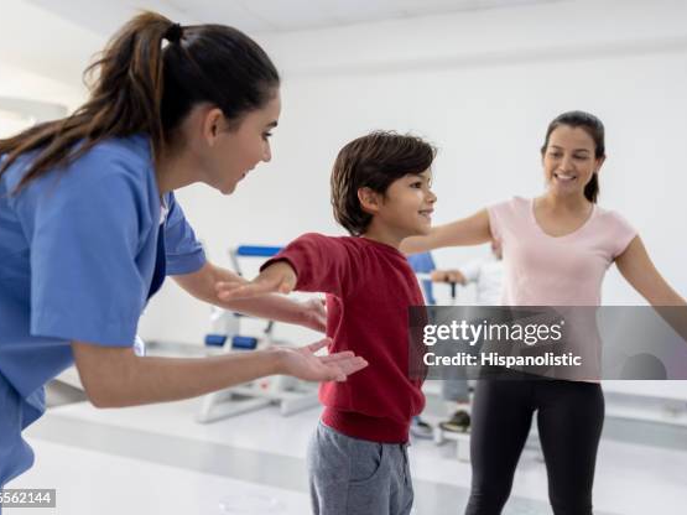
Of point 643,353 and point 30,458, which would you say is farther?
point 643,353

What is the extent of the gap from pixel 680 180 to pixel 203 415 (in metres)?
3.26

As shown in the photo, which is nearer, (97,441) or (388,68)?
(97,441)

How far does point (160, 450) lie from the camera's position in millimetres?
3545

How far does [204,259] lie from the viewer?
4.36 ft

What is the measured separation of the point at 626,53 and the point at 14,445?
439cm

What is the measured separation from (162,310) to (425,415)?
2.63m

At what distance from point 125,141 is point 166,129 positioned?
0.26ft

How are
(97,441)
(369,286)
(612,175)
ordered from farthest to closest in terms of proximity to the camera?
(612,175)
(97,441)
(369,286)

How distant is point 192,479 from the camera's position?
298cm

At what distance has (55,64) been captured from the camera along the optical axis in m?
5.06

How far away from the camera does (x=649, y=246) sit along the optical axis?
4231 millimetres

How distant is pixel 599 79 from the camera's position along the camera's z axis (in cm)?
442

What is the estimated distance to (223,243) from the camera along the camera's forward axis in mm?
5617

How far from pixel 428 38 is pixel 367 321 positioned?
4.02 metres

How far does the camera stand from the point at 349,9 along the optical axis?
480cm

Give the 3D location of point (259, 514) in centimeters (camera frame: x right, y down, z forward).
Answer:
(-31, 96, 255)

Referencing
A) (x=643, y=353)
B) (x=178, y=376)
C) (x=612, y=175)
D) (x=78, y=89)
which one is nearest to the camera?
(x=178, y=376)

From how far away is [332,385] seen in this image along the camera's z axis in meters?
1.19

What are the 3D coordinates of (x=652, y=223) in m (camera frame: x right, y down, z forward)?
(1.91, -0.21, 4.24)

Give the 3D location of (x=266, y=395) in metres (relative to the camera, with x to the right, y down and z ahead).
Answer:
(-0.53, 0.96, 4.75)

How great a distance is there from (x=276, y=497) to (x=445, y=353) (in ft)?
5.32

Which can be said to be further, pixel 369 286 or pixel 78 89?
pixel 78 89
